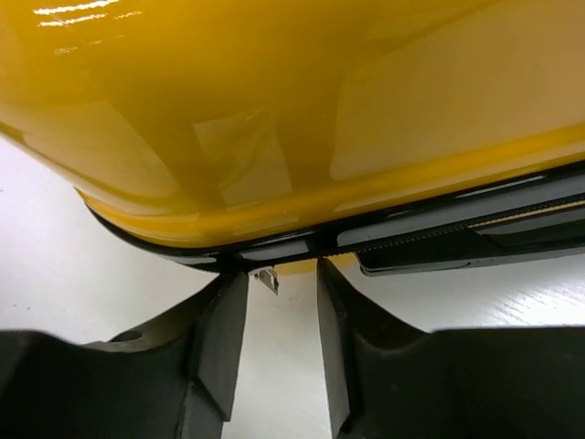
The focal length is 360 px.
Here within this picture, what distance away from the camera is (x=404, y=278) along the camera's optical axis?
232 mm

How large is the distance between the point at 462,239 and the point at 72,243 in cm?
28.7

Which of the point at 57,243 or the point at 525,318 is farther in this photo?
the point at 57,243

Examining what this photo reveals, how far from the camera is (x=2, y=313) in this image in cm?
27.9

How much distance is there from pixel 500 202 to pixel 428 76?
49 millimetres

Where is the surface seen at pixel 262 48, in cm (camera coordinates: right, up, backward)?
(-0.5, 3.0, -6.2)

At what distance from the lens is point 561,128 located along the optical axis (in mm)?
83

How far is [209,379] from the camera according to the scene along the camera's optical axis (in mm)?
87

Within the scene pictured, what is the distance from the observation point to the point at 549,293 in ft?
0.70

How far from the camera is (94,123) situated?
0.07 metres

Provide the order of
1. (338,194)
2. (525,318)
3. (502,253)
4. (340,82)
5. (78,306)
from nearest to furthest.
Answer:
(340,82) → (338,194) → (502,253) → (525,318) → (78,306)

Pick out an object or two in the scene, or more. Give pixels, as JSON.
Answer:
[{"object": "black zipper band", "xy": [402, 227]}]

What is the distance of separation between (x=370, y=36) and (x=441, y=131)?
0.100ft

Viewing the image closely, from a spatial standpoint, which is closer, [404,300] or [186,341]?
[186,341]

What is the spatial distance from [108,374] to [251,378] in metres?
0.20

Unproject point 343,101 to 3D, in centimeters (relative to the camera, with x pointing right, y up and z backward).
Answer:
(1.0, 2.4, -7.1)

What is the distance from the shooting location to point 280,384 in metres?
0.22

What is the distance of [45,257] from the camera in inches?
11.43
